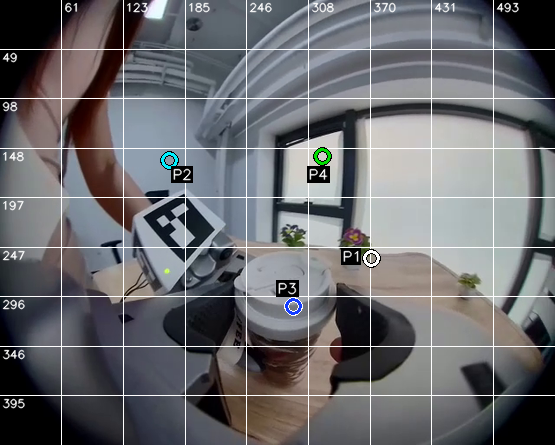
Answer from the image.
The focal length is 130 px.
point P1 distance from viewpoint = 20.9 inches
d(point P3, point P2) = 93.2 inches
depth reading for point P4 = 47.2 inches
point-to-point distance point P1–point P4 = 41.8 inches
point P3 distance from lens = 2.7 inches
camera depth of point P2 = 57.0 inches
